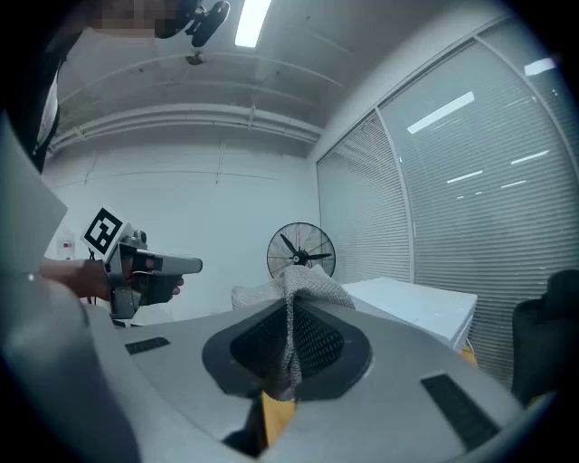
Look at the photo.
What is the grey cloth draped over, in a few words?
A dark, mesh-textured object
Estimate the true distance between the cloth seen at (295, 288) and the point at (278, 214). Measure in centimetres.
about 172 cm
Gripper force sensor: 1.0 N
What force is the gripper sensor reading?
1.0 N
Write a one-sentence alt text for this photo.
A wide-angle view of a white-walled room with a grey cloth in the foreground, a handheld device with a square marker on the left, and window blinds on the right.
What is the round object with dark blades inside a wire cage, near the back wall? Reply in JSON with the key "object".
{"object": "fan"}
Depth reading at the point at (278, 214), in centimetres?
about 179 cm
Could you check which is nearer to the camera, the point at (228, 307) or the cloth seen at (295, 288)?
the cloth seen at (295, 288)
